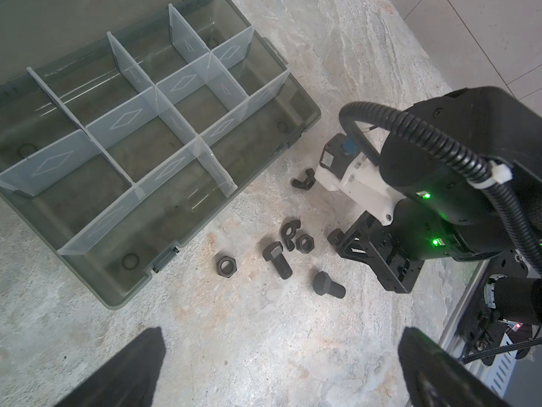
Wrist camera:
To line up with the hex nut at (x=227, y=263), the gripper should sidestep left.
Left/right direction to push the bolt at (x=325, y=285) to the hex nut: left.
